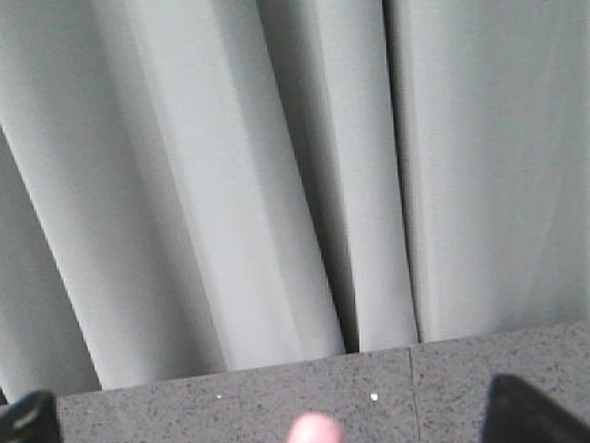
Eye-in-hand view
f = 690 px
Tell me if point <71, 183> is beyond 85 cm from the camera. Answer: no
depth from camera for point <306, 75>
Answer in cm. Answer: 43.8 cm
What depth does the camera see point <153, 385> at? Answer in cm. Answer: 50.4 cm
From the camera, how far is point <123, 263>? Answer in cm. Answer: 48.8 cm
